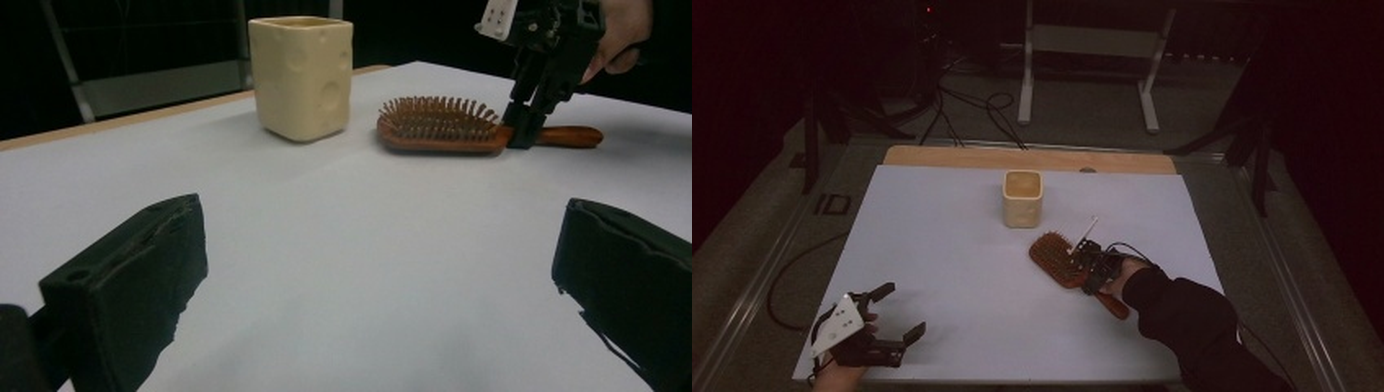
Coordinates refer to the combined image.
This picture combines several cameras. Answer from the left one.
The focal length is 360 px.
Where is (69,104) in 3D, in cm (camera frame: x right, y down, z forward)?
(-114.3, -38.3, 145.1)

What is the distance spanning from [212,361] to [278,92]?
25.4 cm

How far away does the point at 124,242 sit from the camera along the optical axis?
0.065 meters

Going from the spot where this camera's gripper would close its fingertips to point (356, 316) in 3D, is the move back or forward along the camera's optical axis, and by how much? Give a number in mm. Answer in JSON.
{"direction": "forward", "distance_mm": 70}

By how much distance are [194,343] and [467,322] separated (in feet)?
0.444

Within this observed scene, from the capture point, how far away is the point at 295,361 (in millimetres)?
161

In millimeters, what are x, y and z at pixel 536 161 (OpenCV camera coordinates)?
(187, -35, 347)

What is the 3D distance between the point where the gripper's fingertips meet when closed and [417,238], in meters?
0.133

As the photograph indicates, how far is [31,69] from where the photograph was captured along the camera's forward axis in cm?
132.0

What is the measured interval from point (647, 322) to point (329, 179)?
0.254 m

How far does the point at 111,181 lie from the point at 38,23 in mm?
1470

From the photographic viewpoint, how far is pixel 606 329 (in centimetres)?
7.6

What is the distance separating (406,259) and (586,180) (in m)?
0.206

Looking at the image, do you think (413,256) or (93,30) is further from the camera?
(93,30)

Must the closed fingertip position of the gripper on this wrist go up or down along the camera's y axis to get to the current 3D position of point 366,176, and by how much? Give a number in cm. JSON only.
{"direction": "up", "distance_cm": 2.4}

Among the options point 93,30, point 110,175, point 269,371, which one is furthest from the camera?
point 93,30

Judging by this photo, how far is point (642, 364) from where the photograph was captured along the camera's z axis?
69 mm

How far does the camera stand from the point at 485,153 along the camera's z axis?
0.361 meters

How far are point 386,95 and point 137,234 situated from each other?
496mm

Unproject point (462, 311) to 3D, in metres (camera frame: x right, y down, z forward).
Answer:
(0.062, 0.061, 0.188)

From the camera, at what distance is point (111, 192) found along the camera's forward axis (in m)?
0.279

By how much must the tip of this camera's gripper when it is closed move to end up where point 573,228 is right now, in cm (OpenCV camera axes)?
(4.5, 0.0, -3.0)

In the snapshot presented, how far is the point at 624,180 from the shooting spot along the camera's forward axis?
12.42 inches

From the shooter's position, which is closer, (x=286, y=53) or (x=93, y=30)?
(x=286, y=53)

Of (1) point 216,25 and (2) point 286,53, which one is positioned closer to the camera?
(2) point 286,53

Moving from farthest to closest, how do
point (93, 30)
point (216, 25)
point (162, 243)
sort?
point (216, 25)
point (93, 30)
point (162, 243)

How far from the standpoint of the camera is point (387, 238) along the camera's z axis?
0.238 metres
